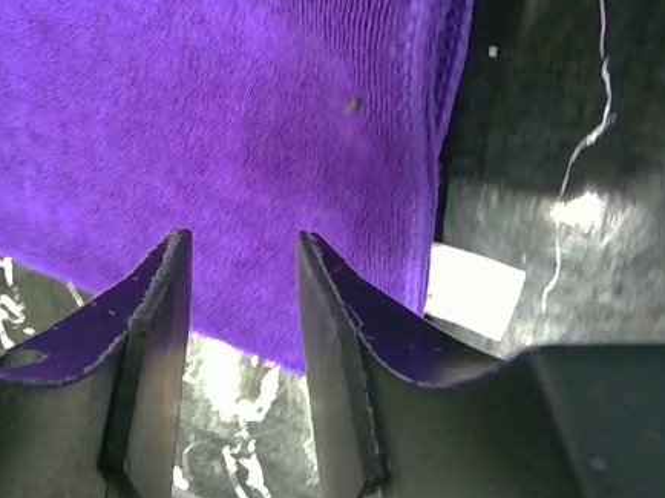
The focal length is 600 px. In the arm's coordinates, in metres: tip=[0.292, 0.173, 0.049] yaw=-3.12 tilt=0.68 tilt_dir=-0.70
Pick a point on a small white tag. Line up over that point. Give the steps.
Small white tag: pixel (474, 290)
Where the gripper would land: (288, 203)
Gap right in the image ≈ 0.050 m
Gap up in the image ≈ -0.023 m
Image right, in the arm's axes = (cos(yaw), sin(yaw)) = (cos(-3.12), sin(-3.12)) = (-1.000, -0.022)
Image up, in the arm's axes = (-sin(yaw), cos(yaw)) = (0.022, -1.000)
Move = gap right · image right + gap up · image up = 0.050 · (-1.000, -0.022) + (-0.023) · (0.022, -1.000) = (-0.051, 0.022) m
Goal = tip + move = (0.292, 0.173) + (-0.051, 0.022) = (0.241, 0.195) m
Length of the move = √((-0.051)² + 0.022²) = 0.056 m
Lined up before the move (within 0.02 m)? 0.056 ≥ 0.02, so no
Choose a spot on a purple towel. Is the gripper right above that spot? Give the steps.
Purple towel: pixel (137, 68)
Where the gripper would land: (288, 203)
Gap right in the image ≈ -0.047 m
Gap up in the image ≈ 0.033 m
Image right, in the arm's axes = (cos(yaw), sin(yaw)) = (cos(-3.12), sin(-3.12)) = (-1.000, -0.022)
Image up, in the arm's axes = (-sin(yaw), cos(yaw)) = (0.022, -1.000)
Move = gap right · image right + gap up · image up = -0.047 · (-1.000, -0.022) + 0.033 · (0.022, -1.000) = (0.048, -0.032) m
Goal = tip + move = (0.292, 0.173) + (0.048, -0.032) = (0.340, 0.141) m
Length of the move = √(0.048² + (-0.032)²) = 0.058 m
Lined up (within 0.02 m)? 0.058 ≥ 0.02, so no
